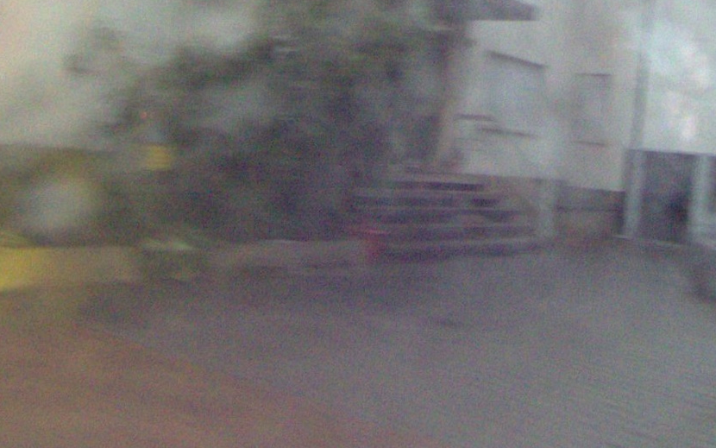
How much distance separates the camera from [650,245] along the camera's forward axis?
50.2 ft

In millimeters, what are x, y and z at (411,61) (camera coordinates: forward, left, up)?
(8742, -567, 1619)

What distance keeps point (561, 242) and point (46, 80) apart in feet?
25.9

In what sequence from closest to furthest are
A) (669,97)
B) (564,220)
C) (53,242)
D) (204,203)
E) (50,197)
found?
(50,197), (53,242), (204,203), (564,220), (669,97)

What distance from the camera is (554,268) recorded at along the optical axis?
1084 centimetres

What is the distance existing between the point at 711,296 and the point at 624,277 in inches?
60.5

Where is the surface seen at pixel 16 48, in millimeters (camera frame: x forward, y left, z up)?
(8277, 3174, 1600)

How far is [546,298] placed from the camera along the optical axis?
337 inches

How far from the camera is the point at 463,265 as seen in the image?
34.5ft

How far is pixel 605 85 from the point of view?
15.7 metres

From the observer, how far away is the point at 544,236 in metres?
12.5

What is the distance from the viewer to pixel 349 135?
28.3ft

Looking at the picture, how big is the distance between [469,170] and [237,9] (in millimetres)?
5337

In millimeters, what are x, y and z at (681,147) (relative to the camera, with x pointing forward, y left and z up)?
(17156, -6763, 1520)

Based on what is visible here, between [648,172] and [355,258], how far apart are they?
26.7ft

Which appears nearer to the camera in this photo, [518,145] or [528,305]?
[528,305]

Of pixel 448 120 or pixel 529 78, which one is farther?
pixel 529 78

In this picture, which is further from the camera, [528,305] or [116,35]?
[116,35]

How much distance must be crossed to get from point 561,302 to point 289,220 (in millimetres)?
2774

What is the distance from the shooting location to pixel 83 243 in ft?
23.5

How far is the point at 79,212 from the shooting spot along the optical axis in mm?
6660

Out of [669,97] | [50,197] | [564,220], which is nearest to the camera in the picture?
[50,197]

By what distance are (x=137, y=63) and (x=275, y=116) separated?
4.37 feet
